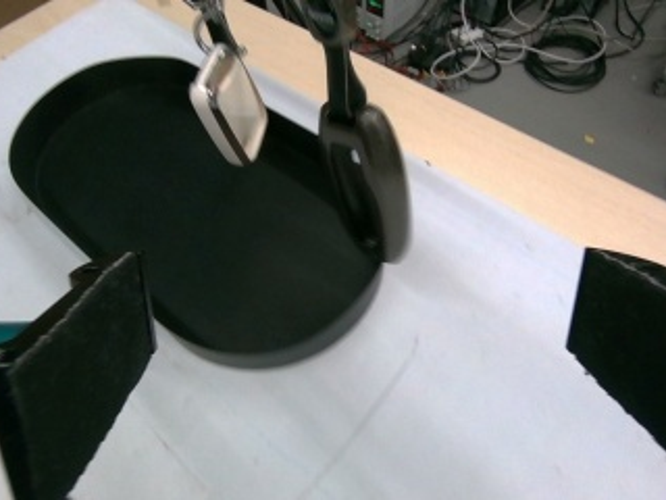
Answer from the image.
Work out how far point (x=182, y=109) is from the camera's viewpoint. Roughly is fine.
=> It's 358 millimeters away.
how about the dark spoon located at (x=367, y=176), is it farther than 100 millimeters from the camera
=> Yes
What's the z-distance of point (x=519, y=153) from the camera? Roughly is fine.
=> Somewhere near 346 millimeters.
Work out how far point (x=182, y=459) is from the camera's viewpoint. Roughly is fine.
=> Its depth is about 228 millimeters.
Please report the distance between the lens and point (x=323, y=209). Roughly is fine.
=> Somewhere near 302 millimeters.
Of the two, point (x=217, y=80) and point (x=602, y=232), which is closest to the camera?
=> Point (x=217, y=80) is closer to the camera.
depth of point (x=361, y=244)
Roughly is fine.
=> I'd estimate 273 millimeters.
